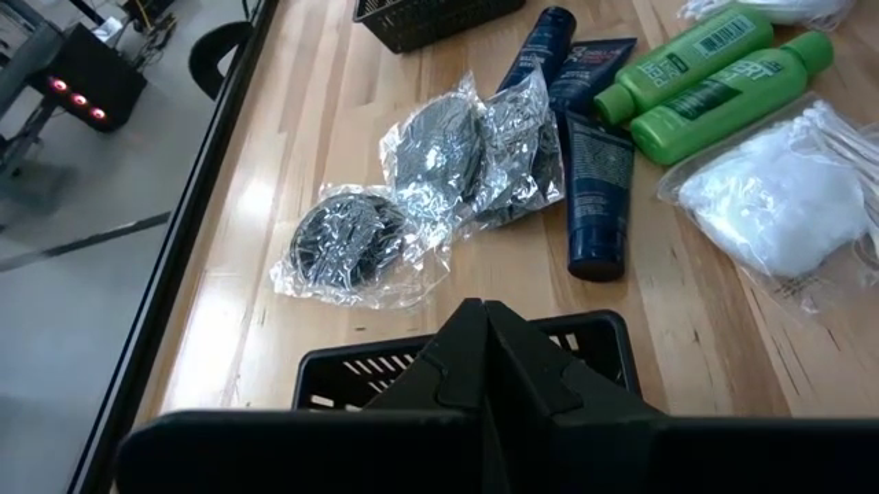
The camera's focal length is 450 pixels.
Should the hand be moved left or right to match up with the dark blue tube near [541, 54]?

Right

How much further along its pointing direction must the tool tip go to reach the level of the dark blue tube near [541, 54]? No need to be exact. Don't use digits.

Nine inches

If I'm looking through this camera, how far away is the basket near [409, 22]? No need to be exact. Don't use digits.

Fifteen inches

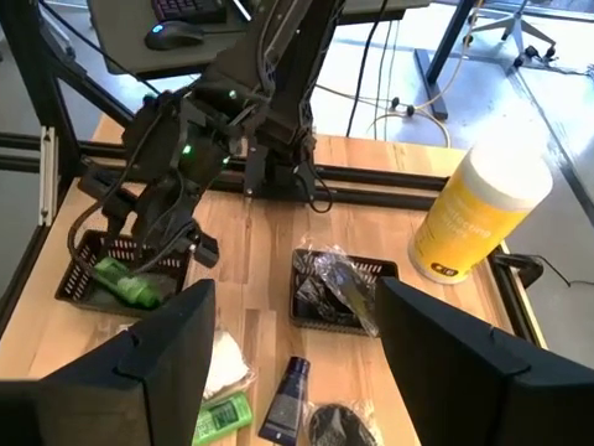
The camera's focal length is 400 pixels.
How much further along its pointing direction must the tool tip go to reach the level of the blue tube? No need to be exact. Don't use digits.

Ten inches

